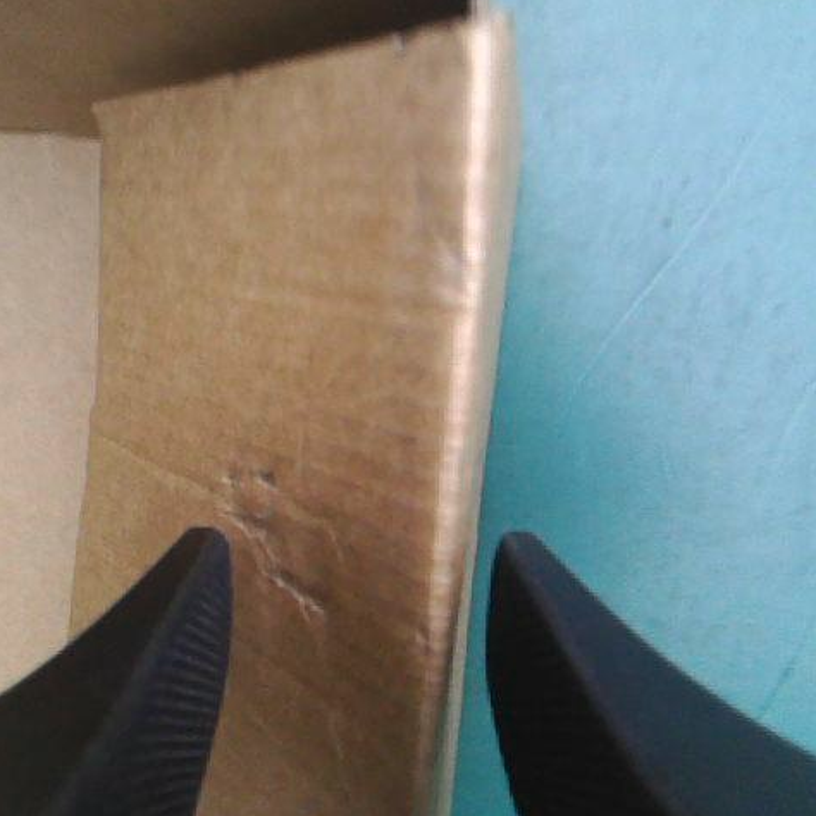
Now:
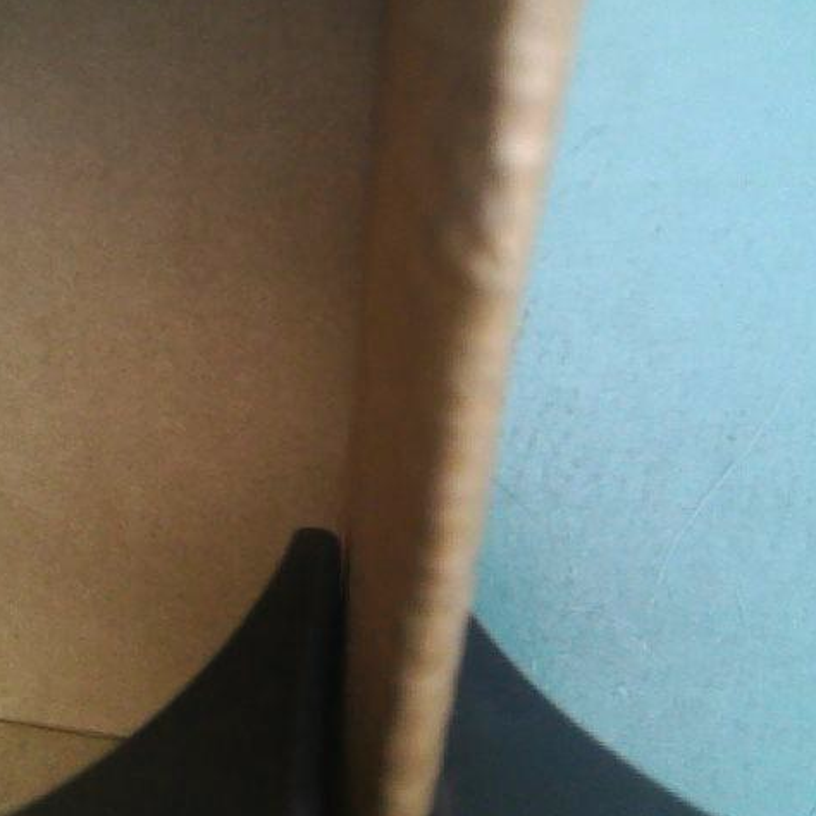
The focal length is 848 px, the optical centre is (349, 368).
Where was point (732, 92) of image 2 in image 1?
out of view
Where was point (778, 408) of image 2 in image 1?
[694, 181]
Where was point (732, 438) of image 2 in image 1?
[624, 232]
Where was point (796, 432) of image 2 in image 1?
[718, 214]
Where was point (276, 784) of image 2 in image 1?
on the gripper
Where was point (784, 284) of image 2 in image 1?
out of view
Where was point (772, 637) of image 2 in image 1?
[676, 504]
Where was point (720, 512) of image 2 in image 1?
[606, 340]
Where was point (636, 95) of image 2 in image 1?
out of view
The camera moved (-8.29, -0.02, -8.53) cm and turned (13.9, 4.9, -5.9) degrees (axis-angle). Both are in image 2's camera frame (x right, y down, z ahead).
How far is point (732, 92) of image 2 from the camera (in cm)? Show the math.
In image 1: out of view, so can't triangulate
Estimated depth ≈ 31.6 cm
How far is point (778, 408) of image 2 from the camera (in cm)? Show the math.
In image 1: (694, 181)
Lens distortion: small
Corrected for the turn = (694, 181) rotated by (-13.9, -4.9, 5.9) degrees = (613, 423)
Disparity in x = 613 - 778 = -165 px
Pixels from centre = 613 - 349 = 264 px
Depth = (focal length * move right - pixels from centre * move ahead) / disparity = (848 * (-8.29) - 264 * (-8.53)) / (-165) = (-7029.92 - (-2251.92)) / (-165) = -4778 / (-165) = 29.0 cm
